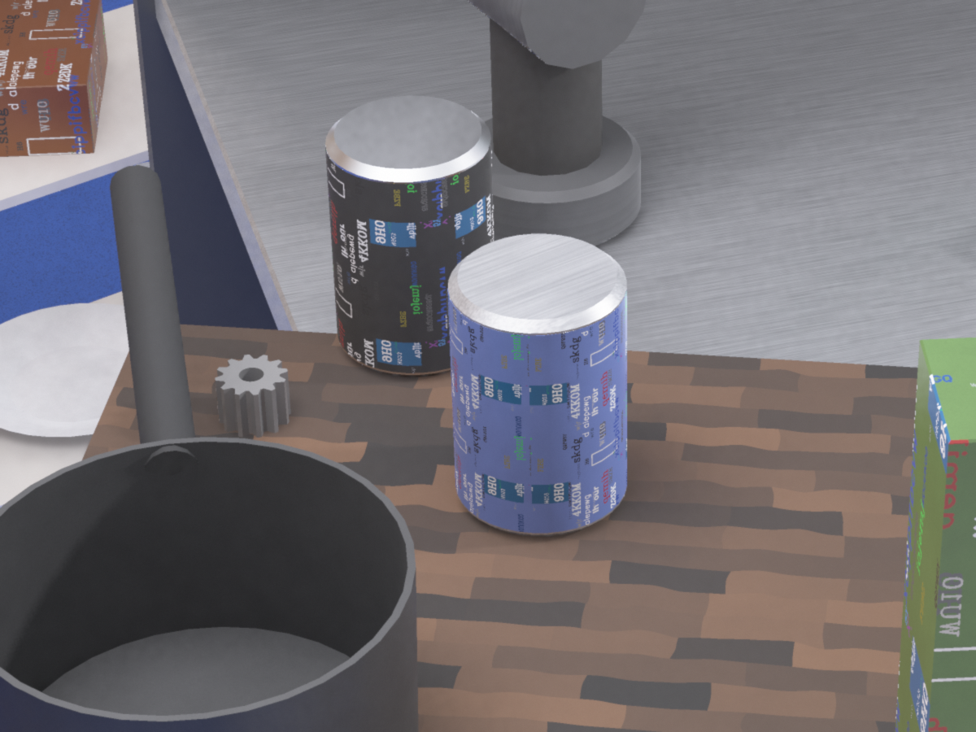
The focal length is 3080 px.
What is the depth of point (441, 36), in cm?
168.3
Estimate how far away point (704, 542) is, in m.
1.30
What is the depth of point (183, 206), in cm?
184.1
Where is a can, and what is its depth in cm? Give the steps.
Location: (539, 383)
Edges: (537, 234), (537, 536)
Apparent span = 536 - 234 = 302 px
Actual span ~ 12.7 cm
Depth = focal length * actual span / apparent span = 3080 * 12.7 / 302 = 129.5 cm
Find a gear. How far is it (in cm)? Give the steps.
Location: (253, 395)
Edges: (217, 398), (288, 393)
Apparent span = sqrt((288 - 217)**2 + (398 - 393)**2) = 71 px
Actual span ~ 3.2 cm
Depth = focal length * actual span / apparent span = 3080 * 3.2 / 71 = 138.8 cm
